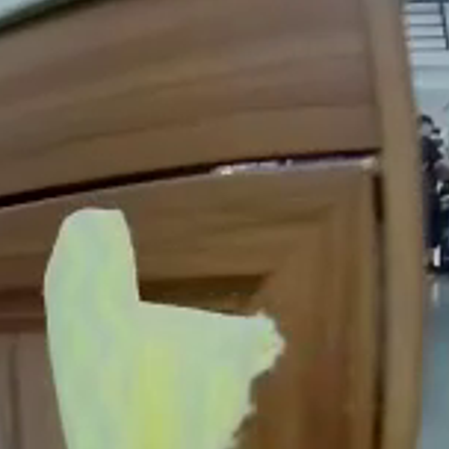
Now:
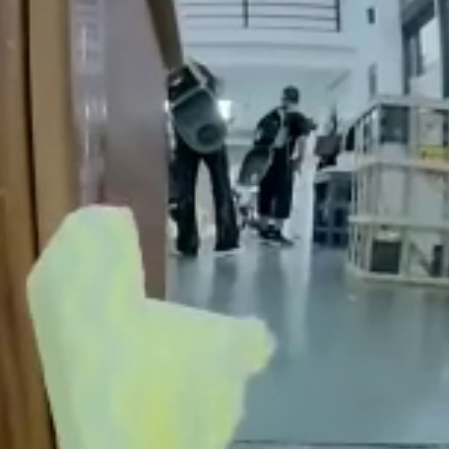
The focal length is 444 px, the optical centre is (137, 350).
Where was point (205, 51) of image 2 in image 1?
hidden
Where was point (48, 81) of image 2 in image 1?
[410, 318]
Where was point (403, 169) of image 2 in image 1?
out of view
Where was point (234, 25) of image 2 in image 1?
hidden
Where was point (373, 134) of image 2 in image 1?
out of view
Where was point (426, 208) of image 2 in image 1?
out of view
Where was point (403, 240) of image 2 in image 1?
out of view
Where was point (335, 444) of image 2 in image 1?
out of view
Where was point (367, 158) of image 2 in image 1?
out of view
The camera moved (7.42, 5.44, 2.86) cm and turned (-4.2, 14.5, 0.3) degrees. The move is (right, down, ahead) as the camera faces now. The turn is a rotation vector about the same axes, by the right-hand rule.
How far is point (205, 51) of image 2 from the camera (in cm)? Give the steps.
Match in image 1: hidden, so can't triangulate
Depth: about 497.2 cm
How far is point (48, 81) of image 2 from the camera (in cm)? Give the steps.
Match in image 1: (410, 318)
Lens distortion: too large to triangulate
Depth: about 11.1 cm
